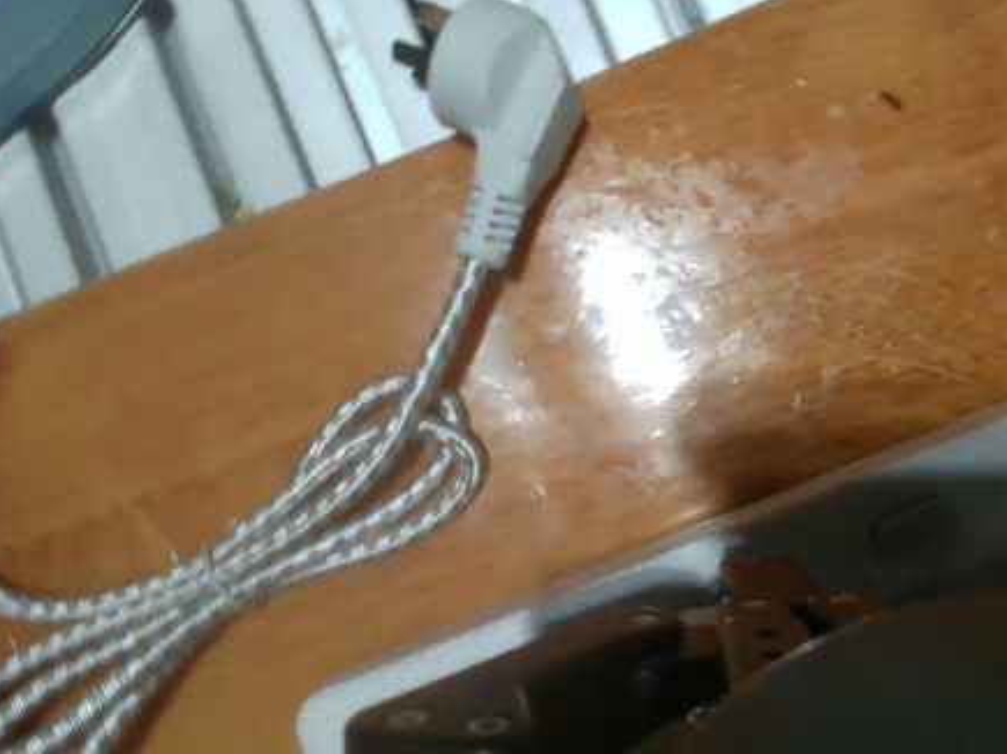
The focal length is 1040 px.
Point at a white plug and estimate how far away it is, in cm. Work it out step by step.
Pixel: (503, 93)
Edges: (465, 135), (581, 114)
Apparent size = sqrt((581 - 465)^2 + (135 - 114)^2) = 118 px
Real size: about 3.1 cm
Depth = focal length * real size / apparent size = 1040 * 3.1 / 118 = 27.3 cm
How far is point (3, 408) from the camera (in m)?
0.299
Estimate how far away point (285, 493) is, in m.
0.275
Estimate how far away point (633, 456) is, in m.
0.284
